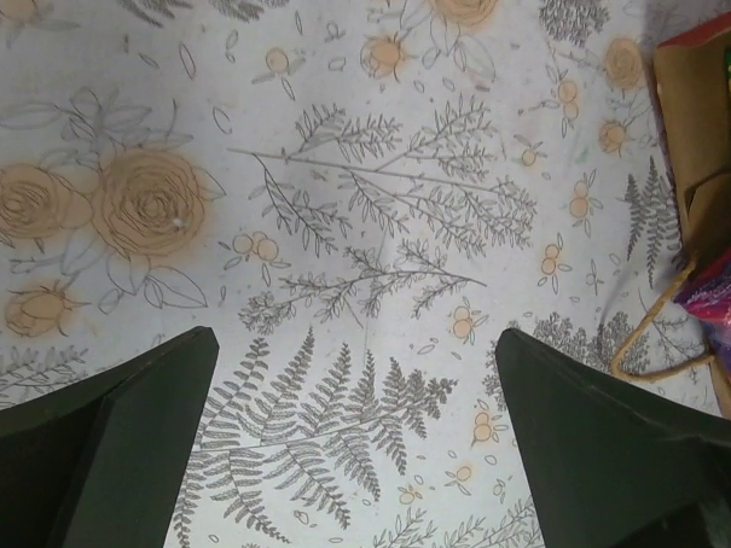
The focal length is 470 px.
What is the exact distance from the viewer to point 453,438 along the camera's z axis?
0.24 meters

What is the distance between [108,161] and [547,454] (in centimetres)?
17.6

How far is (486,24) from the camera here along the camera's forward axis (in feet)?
0.73

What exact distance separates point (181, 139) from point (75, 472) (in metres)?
0.14

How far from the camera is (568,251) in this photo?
0.26 metres

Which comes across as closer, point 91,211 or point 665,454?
point 665,454

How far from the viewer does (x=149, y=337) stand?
18.7 cm

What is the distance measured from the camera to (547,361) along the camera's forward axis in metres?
0.11

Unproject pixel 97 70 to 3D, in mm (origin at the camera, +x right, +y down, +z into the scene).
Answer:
(-98, -75, 171)

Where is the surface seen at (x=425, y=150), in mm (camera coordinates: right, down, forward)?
(28, -58, 220)

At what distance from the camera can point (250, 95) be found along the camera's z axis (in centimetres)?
19.0

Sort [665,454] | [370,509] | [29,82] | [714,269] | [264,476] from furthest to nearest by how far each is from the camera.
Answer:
[714,269] > [370,509] > [264,476] > [29,82] > [665,454]

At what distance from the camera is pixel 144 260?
0.601 feet

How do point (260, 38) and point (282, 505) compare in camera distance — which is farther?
point (282, 505)

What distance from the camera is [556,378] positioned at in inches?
4.20

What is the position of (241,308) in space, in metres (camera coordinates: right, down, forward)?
(-0.053, 0.015, 0.198)

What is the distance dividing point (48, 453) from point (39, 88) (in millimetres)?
148

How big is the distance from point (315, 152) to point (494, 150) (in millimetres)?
91

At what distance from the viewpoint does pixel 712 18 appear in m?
0.27

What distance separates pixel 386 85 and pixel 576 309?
16.1 cm

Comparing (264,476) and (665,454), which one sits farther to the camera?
(264,476)

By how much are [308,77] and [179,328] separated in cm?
11.7

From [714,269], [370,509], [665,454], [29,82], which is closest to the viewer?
[665,454]
